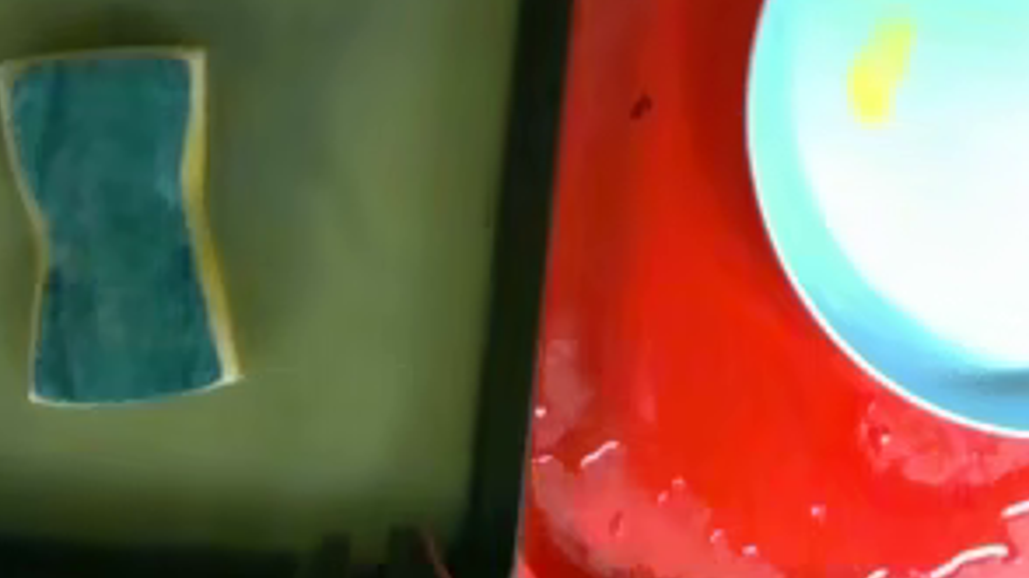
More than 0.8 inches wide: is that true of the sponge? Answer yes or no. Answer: yes
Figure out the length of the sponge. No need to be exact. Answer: Maybe 3 inches.
